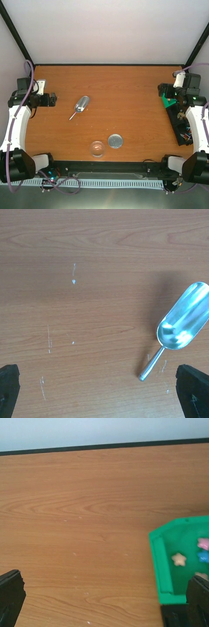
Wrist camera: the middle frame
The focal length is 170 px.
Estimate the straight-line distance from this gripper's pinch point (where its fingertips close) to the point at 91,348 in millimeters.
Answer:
188

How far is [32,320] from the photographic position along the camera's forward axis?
0.276 meters

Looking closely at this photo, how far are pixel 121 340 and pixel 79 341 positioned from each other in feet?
0.229

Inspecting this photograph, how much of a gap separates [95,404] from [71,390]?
0.043m

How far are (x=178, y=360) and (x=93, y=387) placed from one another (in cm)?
15.3

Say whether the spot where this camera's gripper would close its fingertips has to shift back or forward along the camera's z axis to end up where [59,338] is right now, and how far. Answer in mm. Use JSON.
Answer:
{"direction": "forward", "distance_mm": 181}

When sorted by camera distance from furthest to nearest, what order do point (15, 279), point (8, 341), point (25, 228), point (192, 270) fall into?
1. point (192, 270)
2. point (25, 228)
3. point (15, 279)
4. point (8, 341)

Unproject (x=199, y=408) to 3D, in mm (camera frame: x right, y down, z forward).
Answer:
(44, 45, 81)

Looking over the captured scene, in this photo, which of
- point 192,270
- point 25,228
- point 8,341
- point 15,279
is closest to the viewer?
point 8,341

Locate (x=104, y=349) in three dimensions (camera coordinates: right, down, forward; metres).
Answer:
(-0.001, 0.060, 0.283)

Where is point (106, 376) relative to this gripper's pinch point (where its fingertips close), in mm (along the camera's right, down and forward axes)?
(7, 66, 180)

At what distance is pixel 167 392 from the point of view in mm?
284

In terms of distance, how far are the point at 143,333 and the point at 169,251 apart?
0.176 m

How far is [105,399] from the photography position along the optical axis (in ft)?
0.874

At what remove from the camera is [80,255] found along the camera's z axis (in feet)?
1.028

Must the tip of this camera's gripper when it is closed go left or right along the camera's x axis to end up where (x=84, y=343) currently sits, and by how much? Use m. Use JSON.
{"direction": "left", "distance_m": 0.030}

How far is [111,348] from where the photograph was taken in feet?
0.937

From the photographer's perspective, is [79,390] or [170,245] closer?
[79,390]

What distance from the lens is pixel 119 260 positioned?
0.323 meters

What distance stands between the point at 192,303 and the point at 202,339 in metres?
0.085

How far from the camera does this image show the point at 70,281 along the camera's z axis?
300 millimetres

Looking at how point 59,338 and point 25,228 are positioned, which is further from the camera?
point 25,228

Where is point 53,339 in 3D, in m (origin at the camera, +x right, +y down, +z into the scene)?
(-0.083, 0.043, 0.274)

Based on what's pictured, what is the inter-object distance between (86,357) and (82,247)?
20.1 centimetres

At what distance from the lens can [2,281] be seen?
281 millimetres

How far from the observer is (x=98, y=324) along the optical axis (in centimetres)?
29.1
